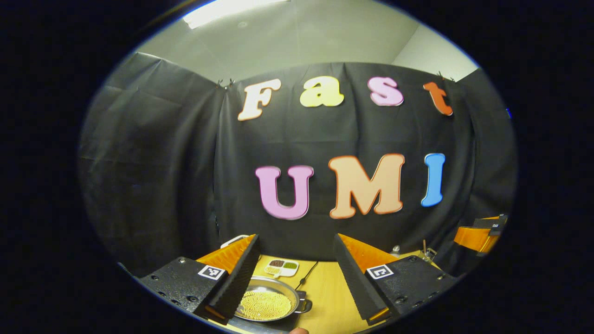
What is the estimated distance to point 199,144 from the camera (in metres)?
0.785

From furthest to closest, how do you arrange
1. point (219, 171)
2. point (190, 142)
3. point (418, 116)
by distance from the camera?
point (219, 171) > point (190, 142) > point (418, 116)

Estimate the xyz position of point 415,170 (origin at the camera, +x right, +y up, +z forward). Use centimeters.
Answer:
(53.8, -0.1, 52.4)

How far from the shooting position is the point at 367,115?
613mm

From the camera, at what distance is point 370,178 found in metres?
0.590

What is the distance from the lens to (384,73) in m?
0.567

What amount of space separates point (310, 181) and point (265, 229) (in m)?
0.403

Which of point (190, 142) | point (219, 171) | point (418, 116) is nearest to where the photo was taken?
point (418, 116)

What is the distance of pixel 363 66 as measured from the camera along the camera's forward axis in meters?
0.616

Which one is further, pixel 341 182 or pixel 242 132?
pixel 242 132

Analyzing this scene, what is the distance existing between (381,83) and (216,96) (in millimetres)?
1103

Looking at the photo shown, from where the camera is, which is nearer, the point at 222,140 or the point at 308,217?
the point at 308,217

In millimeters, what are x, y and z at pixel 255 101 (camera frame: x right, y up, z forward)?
(-266, 485, 808)

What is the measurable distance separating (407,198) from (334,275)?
53.5 centimetres

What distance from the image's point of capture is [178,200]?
631 mm

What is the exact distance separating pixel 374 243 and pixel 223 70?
71.50 inches

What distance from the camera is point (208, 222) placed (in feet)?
2.656

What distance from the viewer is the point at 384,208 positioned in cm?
56.2

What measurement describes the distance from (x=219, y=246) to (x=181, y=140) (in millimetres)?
854

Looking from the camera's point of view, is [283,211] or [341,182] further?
[283,211]

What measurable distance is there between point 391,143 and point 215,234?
48.55 inches

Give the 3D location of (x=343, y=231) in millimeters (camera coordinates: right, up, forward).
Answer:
(214, -328, 622)

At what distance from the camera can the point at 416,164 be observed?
52.0 cm
